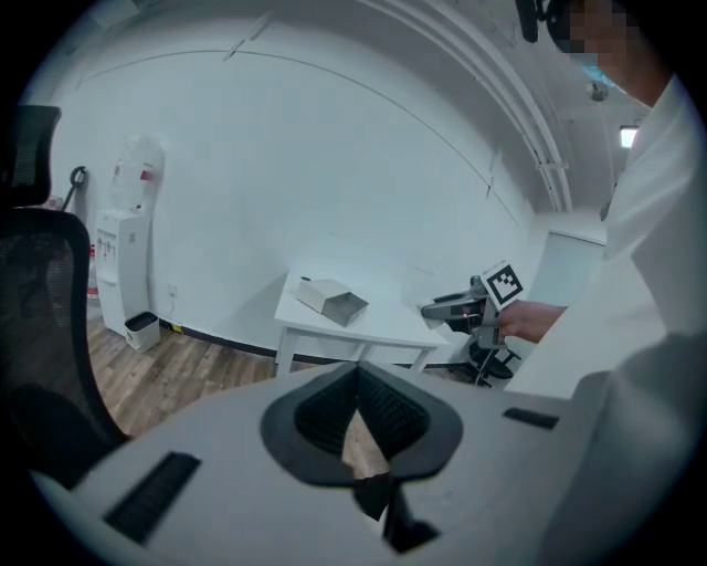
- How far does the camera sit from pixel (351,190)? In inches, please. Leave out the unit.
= 37.4
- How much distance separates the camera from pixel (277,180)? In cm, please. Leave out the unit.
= 81.8
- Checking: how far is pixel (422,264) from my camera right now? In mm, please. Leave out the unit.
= 1252
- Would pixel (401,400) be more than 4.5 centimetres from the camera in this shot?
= Yes
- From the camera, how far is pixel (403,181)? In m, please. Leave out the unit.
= 1.010
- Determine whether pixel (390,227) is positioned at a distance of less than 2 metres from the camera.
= Yes
